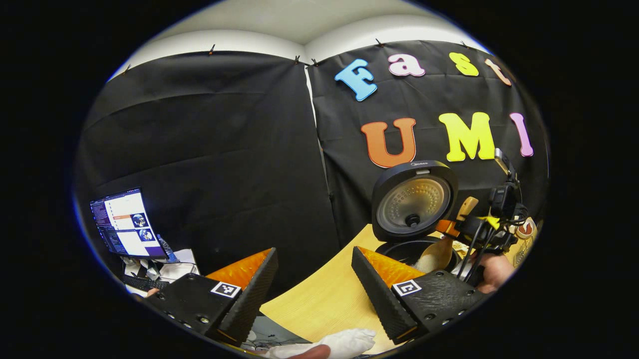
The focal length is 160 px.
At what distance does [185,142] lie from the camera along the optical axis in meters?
0.521

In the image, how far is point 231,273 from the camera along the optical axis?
0.084 meters

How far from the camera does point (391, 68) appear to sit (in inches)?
25.76

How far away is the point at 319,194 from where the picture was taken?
1000mm

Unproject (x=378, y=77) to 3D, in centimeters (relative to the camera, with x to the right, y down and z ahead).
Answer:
(36.7, -71.5, 72.9)

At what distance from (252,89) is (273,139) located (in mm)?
365

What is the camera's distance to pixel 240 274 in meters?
0.086

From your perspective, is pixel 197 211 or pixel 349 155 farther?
pixel 349 155

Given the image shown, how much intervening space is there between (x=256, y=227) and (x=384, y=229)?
63.6cm

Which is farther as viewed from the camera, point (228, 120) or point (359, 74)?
point (359, 74)

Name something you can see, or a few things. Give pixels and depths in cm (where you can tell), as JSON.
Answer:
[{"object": "wooden spoon", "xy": [434, 255]}, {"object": "laptop", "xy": [127, 224]}, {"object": "rice cooker", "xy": [412, 204], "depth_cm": 32.3}]

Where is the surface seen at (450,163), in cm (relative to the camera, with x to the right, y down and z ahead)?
(65.2, -9.3, 57.9)

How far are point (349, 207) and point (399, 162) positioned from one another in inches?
17.25

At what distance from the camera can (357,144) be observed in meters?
0.880

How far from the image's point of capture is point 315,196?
0.980 m

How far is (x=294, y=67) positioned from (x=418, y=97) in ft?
2.763

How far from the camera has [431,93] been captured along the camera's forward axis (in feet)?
1.890

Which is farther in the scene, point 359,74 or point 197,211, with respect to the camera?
point 359,74
